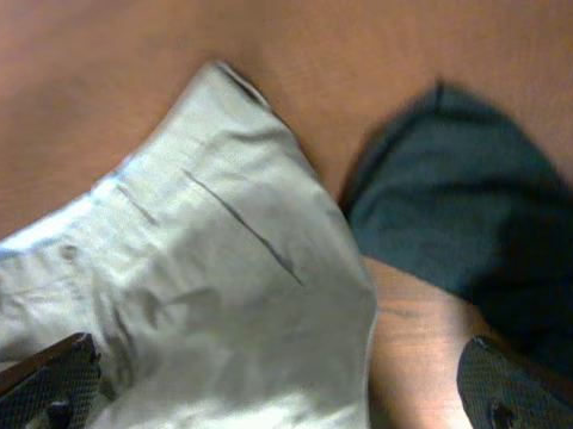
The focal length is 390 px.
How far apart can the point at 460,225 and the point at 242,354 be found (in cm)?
21.0

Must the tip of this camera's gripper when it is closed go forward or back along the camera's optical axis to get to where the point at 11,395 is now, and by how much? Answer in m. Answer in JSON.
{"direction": "back", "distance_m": 0.031}

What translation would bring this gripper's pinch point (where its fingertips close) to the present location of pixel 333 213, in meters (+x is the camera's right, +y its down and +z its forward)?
(0.039, -0.035, 0.209)

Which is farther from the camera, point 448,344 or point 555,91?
point 448,344

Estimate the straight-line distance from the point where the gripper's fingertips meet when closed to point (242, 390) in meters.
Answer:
0.273

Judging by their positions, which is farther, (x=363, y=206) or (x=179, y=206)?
(x=179, y=206)

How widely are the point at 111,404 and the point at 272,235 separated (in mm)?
242

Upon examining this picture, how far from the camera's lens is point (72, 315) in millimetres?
390

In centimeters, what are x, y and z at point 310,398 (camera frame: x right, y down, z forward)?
(2.0, 15.3, 32.0)

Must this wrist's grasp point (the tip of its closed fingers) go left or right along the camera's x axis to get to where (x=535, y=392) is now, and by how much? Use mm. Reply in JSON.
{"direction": "right", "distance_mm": 47}

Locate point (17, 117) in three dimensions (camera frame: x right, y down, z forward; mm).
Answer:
(-276, -100, 388)

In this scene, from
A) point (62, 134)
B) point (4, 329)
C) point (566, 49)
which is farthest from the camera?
point (4, 329)

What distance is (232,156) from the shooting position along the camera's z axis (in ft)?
1.040

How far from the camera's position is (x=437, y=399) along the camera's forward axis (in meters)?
0.301

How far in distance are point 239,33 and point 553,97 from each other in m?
0.231

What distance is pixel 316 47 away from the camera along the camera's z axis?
11.61 inches

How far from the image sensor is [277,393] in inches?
12.92

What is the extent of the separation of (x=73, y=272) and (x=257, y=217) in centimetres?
20.7

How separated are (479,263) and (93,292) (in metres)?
0.345

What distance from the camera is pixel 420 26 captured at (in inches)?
10.76

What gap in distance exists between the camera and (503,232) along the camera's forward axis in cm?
25.5

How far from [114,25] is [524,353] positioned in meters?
0.423

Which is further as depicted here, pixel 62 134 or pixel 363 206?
pixel 62 134

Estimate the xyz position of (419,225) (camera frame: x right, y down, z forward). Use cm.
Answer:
(9.2, 0.8, 27.0)

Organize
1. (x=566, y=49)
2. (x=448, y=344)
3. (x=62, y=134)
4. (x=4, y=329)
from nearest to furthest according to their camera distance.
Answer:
1. (x=566, y=49)
2. (x=448, y=344)
3. (x=62, y=134)
4. (x=4, y=329)

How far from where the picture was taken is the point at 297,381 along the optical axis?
0.325 metres

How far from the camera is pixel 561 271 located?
0.246m
